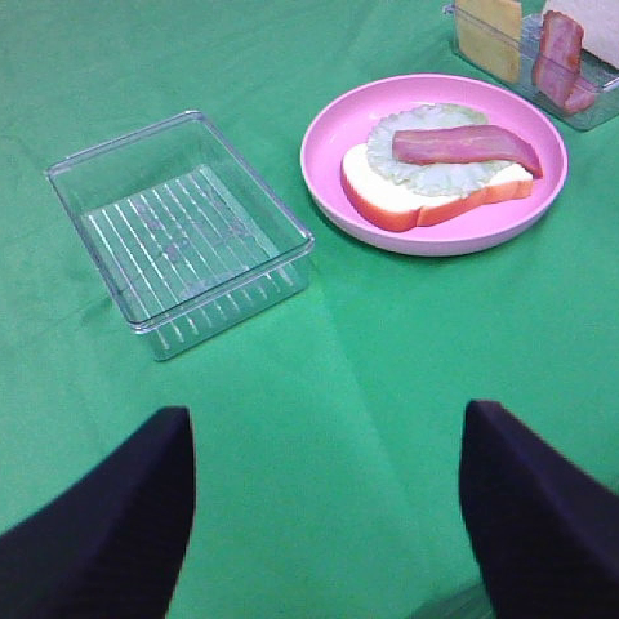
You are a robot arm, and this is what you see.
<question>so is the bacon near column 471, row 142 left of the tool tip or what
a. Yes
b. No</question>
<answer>b. No</answer>
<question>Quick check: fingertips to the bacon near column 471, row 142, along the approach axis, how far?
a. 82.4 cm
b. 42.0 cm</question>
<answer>b. 42.0 cm</answer>
